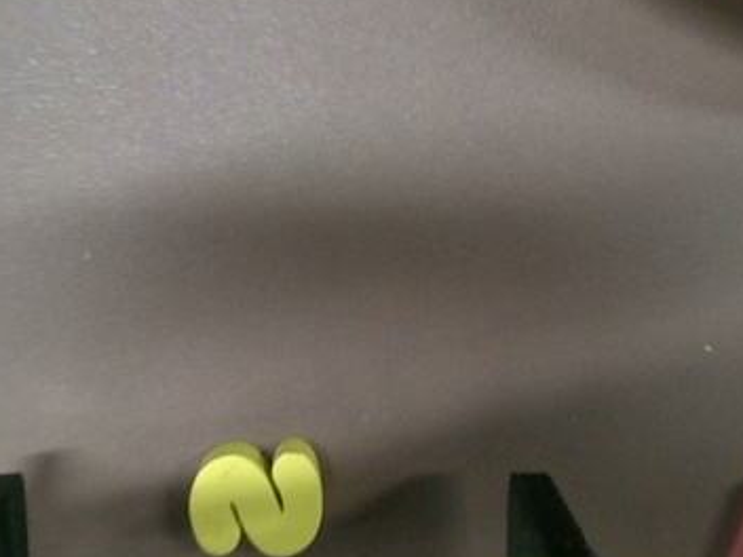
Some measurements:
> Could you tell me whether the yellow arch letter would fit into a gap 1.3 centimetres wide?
nope
